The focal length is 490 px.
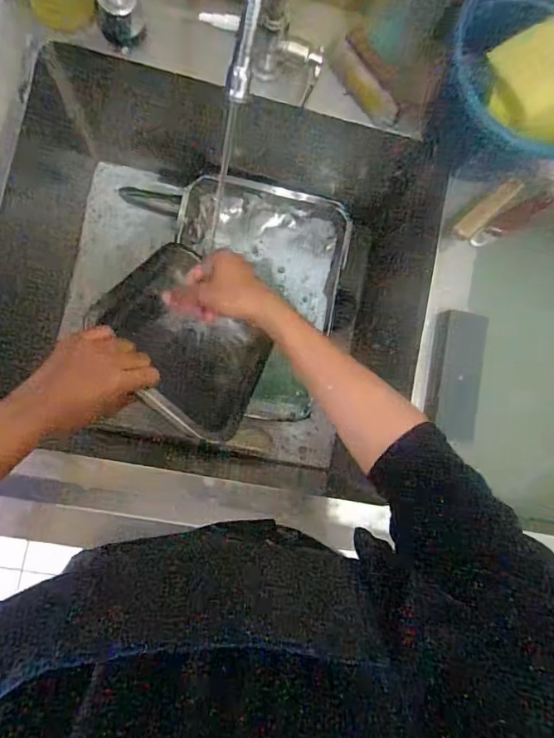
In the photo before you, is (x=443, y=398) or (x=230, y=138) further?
(x=443, y=398)

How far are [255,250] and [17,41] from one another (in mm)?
411

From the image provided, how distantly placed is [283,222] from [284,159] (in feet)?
0.33

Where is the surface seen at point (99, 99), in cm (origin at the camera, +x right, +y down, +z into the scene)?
(-23.6, -35.9, 65.3)

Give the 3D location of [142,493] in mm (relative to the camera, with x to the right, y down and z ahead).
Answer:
(-150, 139, 544)

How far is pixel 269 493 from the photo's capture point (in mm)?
561

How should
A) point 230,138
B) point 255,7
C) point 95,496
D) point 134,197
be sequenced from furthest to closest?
point 134,197
point 95,496
point 230,138
point 255,7

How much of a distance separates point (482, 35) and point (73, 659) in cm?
72.8

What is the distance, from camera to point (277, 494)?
22.21 inches

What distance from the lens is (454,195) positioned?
2.052ft

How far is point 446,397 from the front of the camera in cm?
56.7

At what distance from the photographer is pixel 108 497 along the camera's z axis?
533 millimetres

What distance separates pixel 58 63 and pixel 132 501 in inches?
21.22

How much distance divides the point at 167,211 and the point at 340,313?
35.0cm

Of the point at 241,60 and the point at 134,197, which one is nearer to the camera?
the point at 241,60

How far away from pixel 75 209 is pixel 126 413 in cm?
34.8

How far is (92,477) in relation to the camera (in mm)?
532

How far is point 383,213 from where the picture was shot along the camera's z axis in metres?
0.79

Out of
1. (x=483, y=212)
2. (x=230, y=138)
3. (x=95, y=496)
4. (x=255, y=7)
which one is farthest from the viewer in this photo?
(x=483, y=212)

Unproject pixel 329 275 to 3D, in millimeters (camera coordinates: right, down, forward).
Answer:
(92, -163, 854)

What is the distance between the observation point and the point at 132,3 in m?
0.52

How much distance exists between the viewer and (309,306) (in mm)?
844

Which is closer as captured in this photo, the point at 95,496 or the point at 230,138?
the point at 230,138
